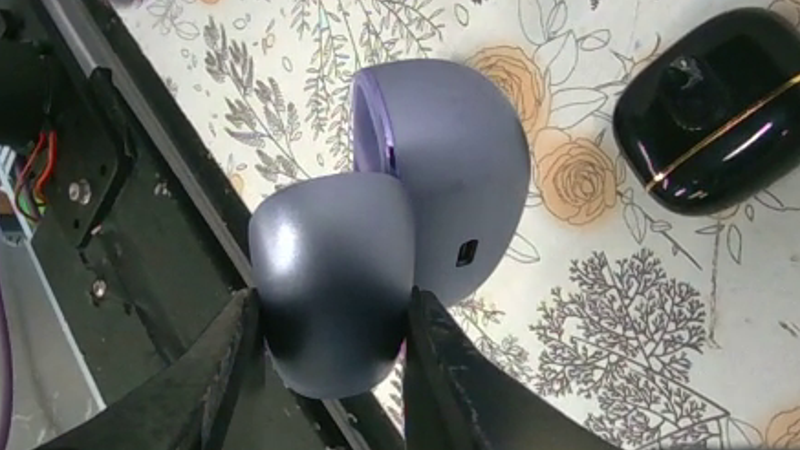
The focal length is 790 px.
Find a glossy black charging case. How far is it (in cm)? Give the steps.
Position in the image: (727, 112)
Edge pixels: (673, 44), (776, 180)
Apparent size = √((776 − 673)² + (180 − 44)²) = 171 px
Actual size ≈ 4.4 cm
Depth = focal length × actual size ÷ apparent size = 790 × 4.4 ÷ 171 = 20.3 cm
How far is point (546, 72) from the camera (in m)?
0.258
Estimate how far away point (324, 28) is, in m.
0.327
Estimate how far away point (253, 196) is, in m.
0.356
